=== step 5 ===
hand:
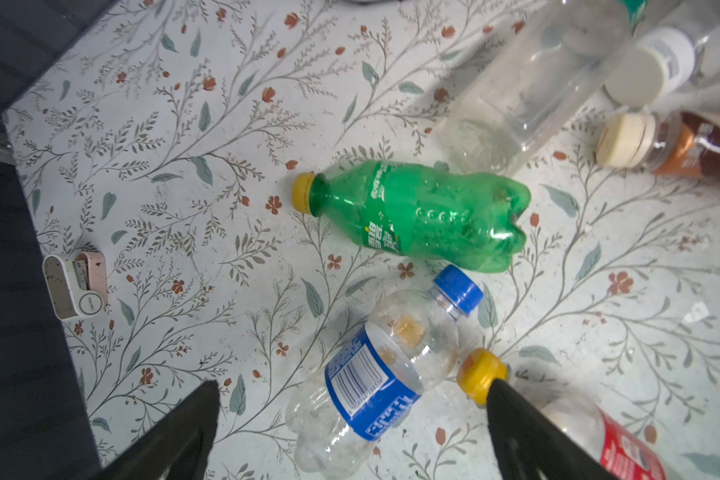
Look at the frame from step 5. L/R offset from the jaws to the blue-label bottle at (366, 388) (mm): 10 to the right
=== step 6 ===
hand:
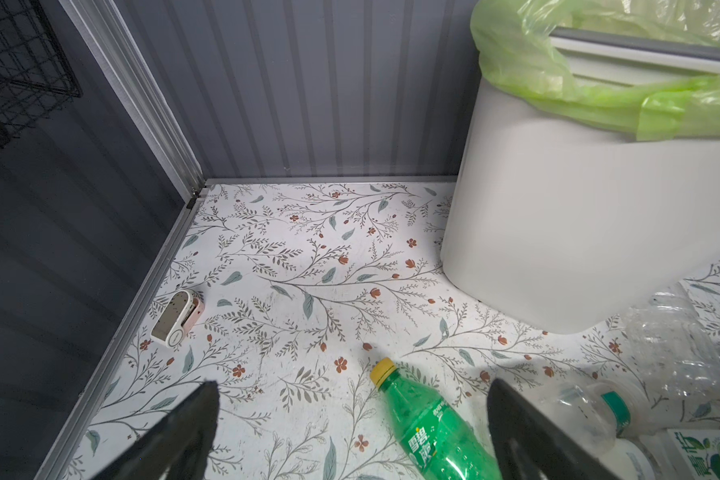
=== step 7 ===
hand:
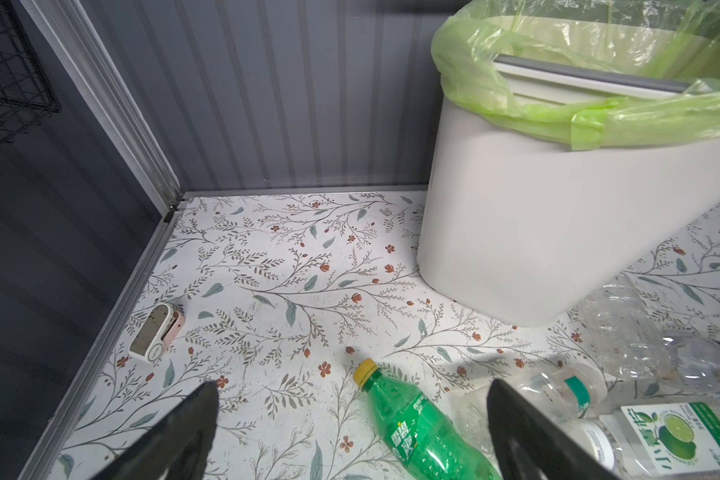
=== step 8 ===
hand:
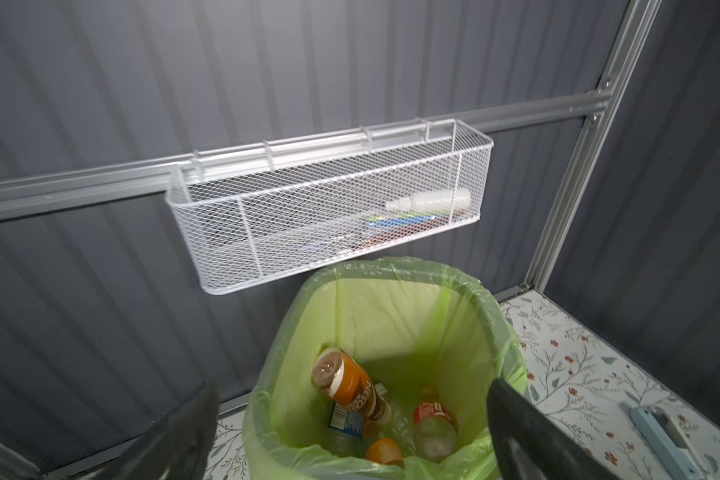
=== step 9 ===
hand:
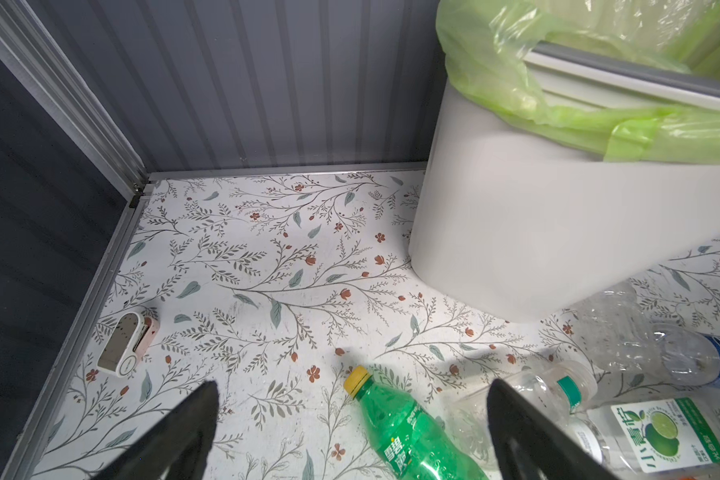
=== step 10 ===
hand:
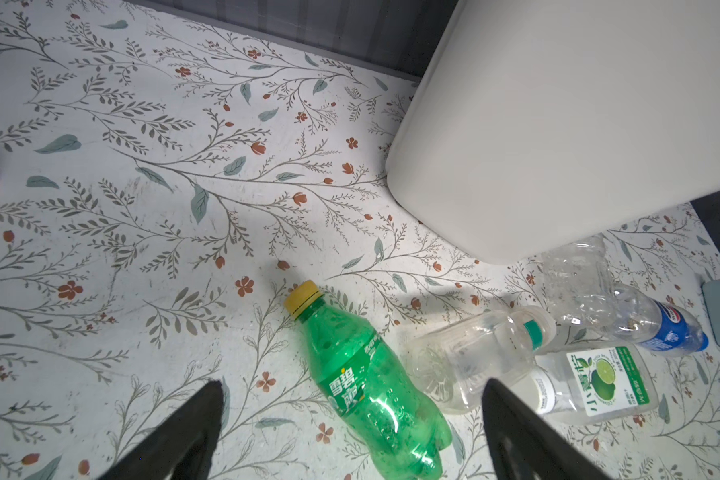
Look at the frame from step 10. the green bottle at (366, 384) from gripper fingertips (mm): 106
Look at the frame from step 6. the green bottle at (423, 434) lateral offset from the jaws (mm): 67 to the right
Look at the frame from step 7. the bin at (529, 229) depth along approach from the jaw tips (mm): 169
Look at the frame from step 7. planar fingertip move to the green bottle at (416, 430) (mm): 63 to the right / 175 down
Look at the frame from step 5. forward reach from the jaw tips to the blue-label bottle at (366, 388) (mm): 49
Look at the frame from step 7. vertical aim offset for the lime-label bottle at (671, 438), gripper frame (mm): 193 down
